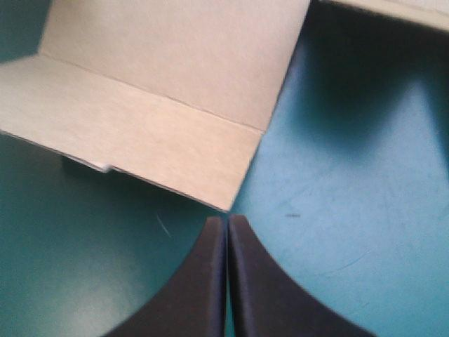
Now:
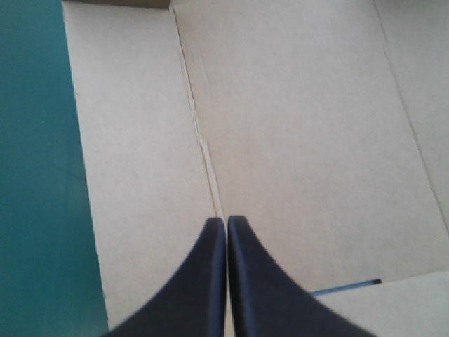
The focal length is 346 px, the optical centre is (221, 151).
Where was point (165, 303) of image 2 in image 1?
on the gripper
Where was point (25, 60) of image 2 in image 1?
out of view
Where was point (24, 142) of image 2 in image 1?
out of view
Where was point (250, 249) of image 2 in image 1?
on the gripper
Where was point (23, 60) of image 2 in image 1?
out of view
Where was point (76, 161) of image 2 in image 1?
out of view
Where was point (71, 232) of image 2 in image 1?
out of view
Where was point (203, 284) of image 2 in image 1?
on the gripper
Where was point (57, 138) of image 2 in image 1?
out of view
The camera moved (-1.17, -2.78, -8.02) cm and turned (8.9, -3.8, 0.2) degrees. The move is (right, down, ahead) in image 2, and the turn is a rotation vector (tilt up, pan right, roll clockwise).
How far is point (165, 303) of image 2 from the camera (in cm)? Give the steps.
Match in image 1: it moves with the camera, so can't triangulate
Estimated depth ≈ 7.0 cm
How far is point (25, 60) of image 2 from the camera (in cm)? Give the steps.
Match in image 1: out of view, so can't triangulate
Estimated depth ≈ 44.4 cm
